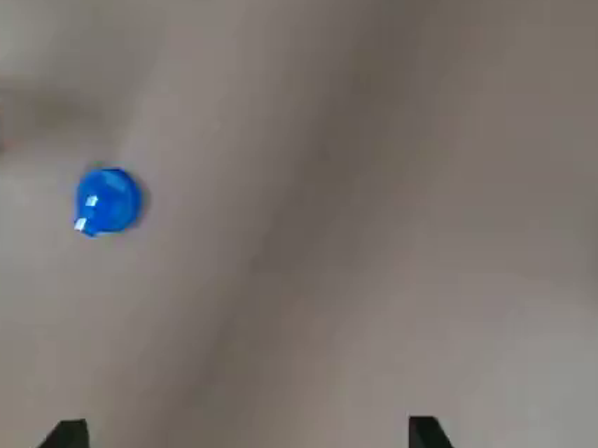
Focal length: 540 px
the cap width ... 0.064 m
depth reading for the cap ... 0.510 m
